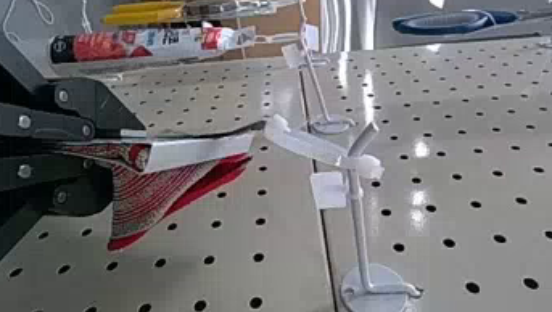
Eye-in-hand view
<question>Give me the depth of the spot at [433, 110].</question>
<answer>0.332 metres.</answer>
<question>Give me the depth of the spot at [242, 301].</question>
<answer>0.184 metres.</answer>
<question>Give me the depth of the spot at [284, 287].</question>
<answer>0.189 metres.</answer>
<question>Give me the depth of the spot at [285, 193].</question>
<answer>0.251 metres.</answer>
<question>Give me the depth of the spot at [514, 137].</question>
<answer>0.282 metres.</answer>
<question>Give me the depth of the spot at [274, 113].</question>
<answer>0.361 metres.</answer>
